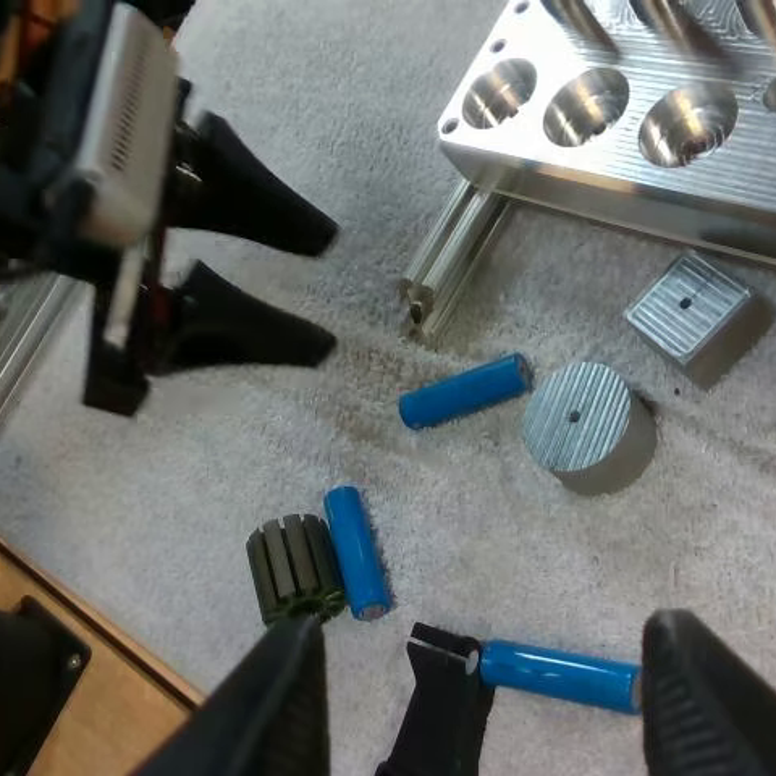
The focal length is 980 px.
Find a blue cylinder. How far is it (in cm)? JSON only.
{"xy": [506, 379], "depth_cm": 45.2}
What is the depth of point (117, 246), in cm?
30.1
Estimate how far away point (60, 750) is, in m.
0.530
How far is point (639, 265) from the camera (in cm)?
45.6
